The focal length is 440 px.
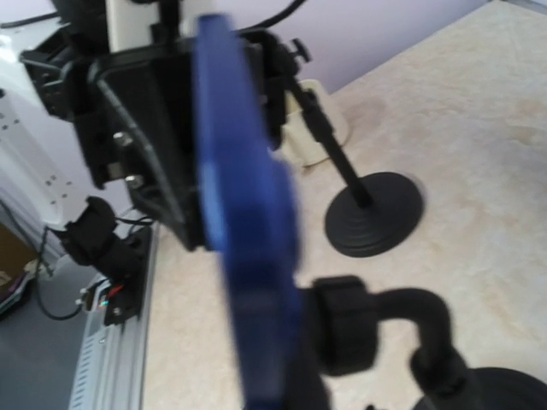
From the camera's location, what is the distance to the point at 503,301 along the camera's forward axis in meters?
0.321

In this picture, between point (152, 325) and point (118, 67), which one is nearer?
point (118, 67)

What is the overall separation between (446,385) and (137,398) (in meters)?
0.436

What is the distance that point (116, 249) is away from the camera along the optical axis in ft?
2.059

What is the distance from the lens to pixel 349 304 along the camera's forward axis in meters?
0.094

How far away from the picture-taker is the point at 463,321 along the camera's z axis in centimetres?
32.9

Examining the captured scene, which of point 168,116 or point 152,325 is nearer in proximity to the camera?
point 168,116

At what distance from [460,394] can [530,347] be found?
0.693 feet

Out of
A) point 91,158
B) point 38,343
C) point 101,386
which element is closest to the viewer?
point 91,158

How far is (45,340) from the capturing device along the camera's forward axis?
67.7 centimetres

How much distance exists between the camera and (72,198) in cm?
55.9

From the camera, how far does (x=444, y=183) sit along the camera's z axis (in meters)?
0.446

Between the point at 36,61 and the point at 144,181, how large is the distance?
170 mm

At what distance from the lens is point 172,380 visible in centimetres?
46.2

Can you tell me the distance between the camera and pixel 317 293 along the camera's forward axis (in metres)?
0.098

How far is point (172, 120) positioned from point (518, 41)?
58.5cm

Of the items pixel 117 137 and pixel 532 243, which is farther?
pixel 532 243

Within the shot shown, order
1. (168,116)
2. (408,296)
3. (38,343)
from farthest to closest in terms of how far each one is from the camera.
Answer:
(38,343) → (168,116) → (408,296)

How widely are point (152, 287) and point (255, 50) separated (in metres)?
0.489

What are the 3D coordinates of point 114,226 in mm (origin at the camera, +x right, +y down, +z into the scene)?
(-229, 32, 622)

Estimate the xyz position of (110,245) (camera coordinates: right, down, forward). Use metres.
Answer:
(-0.234, 0.059, 0.619)

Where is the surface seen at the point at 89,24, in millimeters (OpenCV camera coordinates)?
(-104, -104, 230)

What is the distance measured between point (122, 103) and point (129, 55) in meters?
0.033
